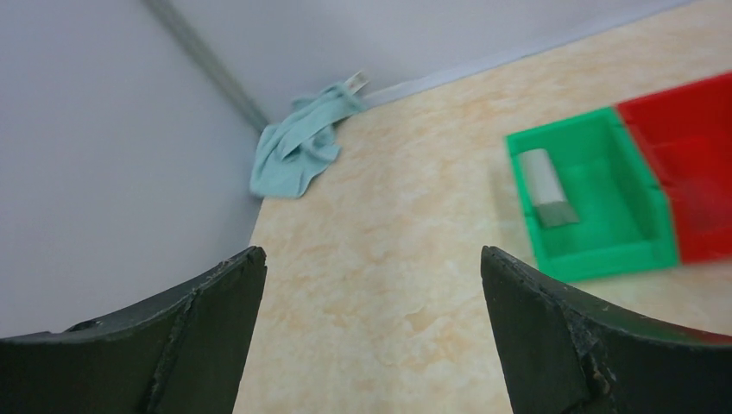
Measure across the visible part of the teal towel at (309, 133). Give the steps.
Physical span ≈ 27.8 cm
Endpoints: (254, 193), (349, 91)
Span in pixels = √((349 - 254)² + (193 - 91)²) = 139 px
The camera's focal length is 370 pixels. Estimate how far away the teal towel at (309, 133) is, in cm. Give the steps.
Distance = focal length · physical span / span in pixels = 370 · 27.8 / 139 = 74.0 cm
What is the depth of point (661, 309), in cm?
34.8
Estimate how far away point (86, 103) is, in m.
0.50
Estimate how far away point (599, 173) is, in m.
0.46
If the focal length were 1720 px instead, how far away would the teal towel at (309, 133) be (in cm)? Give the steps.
Distance = focal length · physical span / span in pixels = 1720 · 27.8 / 139 = 344.0 cm
